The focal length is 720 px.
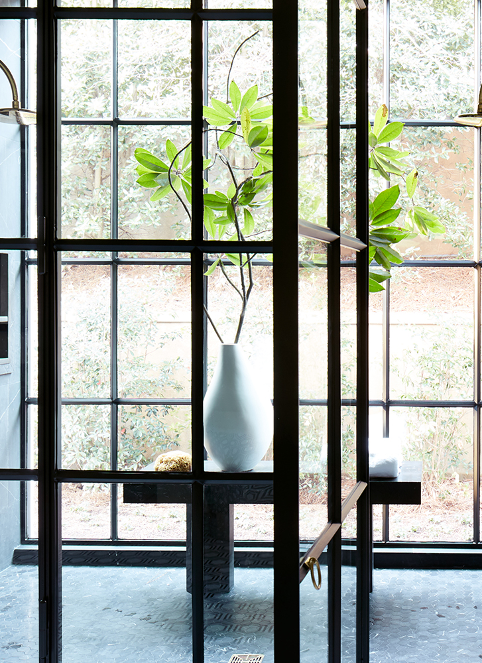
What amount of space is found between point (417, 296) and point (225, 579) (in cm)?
181

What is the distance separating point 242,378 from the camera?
6.96 ft

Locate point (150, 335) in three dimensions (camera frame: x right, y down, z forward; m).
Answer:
(-0.29, 0.01, 2.26)

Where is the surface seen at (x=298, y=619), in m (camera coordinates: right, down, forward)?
(0.09, 0.43, 1.08)

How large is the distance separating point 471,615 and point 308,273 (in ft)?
6.84

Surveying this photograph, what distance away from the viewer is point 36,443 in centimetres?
234

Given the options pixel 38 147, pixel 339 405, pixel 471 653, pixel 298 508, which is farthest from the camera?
pixel 471 653

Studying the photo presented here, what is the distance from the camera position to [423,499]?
3621 millimetres

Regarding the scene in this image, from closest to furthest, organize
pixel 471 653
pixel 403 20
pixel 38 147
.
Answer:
pixel 38 147
pixel 471 653
pixel 403 20

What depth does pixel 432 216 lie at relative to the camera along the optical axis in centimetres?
294

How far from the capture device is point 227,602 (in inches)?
89.4

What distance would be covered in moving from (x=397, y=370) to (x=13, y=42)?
7.47 feet

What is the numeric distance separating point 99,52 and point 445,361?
2.26m

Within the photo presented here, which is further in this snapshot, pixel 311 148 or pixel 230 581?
pixel 230 581

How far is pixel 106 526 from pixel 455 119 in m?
1.91

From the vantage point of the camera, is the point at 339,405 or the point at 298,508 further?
the point at 339,405

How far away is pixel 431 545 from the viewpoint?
11.0 ft

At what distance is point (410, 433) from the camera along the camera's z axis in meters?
3.54

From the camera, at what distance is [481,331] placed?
3441 millimetres

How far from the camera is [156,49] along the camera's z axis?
2061 mm

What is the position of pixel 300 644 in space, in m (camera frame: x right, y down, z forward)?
(0.09, 0.48, 1.12)

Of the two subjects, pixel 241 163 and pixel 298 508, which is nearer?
pixel 298 508

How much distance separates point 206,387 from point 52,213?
67 cm
